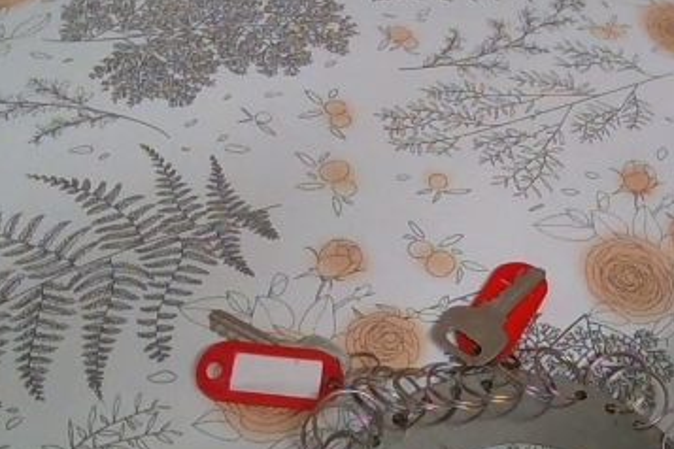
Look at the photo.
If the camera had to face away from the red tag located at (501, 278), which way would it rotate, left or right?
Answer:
left
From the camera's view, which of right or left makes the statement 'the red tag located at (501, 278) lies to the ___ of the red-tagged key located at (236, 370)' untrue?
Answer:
left
